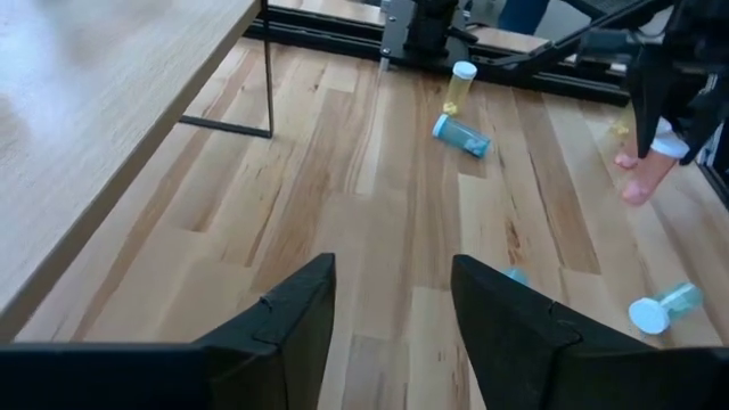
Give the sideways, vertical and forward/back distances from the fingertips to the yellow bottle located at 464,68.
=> Head 10.0 centimeters right, 6.2 centimeters up and 35.5 centimeters forward.
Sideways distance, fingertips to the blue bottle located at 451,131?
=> 8.4 centimeters right to line up with the blue bottle located at 451,131.
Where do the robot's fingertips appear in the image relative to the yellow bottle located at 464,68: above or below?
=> In the image, the robot's fingertips are below the yellow bottle located at 464,68.
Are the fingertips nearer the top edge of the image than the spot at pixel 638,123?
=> No.
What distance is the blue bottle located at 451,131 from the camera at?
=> Maybe 41.9 centimeters.
